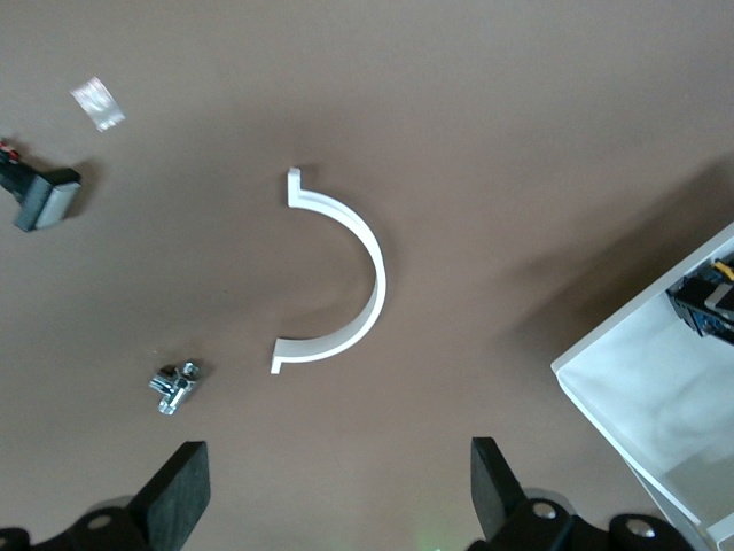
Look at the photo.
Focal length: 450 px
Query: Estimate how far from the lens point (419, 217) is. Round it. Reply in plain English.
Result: The picture puts point (419, 217) at a depth of 38 centimetres.
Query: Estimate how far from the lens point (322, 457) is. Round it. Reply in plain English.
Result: The picture puts point (322, 457) at a depth of 51 centimetres.
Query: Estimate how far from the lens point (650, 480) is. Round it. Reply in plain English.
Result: The picture puts point (650, 480) at a depth of 41 centimetres.
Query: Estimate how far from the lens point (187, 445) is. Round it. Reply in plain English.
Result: The picture puts point (187, 445) at a depth of 14 centimetres.
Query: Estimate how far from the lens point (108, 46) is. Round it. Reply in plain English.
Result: The picture puts point (108, 46) at a depth of 31 centimetres.
